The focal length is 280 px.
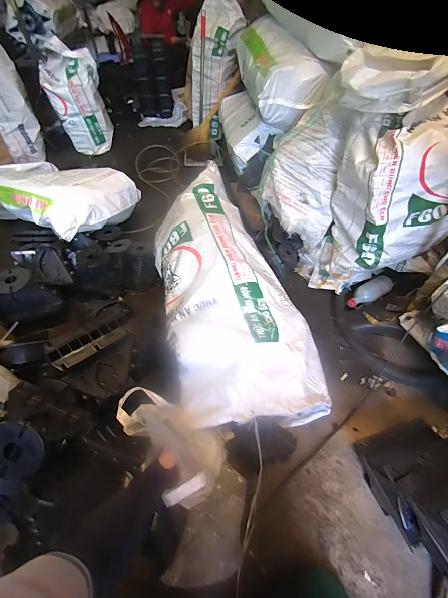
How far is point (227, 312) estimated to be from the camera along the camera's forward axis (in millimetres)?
808

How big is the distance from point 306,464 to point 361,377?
13.86 inches

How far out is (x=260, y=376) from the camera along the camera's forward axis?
0.707 metres

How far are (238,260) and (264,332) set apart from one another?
0.238 metres

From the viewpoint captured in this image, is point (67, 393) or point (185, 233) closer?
point (67, 393)

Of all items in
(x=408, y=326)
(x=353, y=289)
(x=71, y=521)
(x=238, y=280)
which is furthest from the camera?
(x=353, y=289)

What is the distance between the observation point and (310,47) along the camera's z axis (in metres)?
1.261

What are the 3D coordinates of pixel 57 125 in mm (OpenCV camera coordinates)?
(-1312, -1372, 2221)

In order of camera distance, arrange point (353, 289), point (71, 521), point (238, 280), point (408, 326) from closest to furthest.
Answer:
point (71, 521) → point (238, 280) → point (408, 326) → point (353, 289)

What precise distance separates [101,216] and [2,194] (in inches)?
18.88

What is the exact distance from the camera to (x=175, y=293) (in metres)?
0.934

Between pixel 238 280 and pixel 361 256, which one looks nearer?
pixel 238 280

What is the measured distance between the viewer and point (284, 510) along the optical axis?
0.786m

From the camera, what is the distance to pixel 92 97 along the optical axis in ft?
6.633

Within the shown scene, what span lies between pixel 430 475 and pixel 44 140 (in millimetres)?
2790

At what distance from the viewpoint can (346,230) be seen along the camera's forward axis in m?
1.058

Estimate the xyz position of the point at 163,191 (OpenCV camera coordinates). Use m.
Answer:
(-0.423, -0.759, 1.980)

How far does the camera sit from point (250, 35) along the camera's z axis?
159.7 cm

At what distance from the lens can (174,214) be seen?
106.9 centimetres

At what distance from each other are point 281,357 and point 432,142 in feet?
2.419

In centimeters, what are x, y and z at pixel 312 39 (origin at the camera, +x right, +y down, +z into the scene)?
(39.3, -115.5, 125.4)

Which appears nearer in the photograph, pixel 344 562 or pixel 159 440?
pixel 159 440

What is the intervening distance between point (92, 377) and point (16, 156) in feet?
6.460
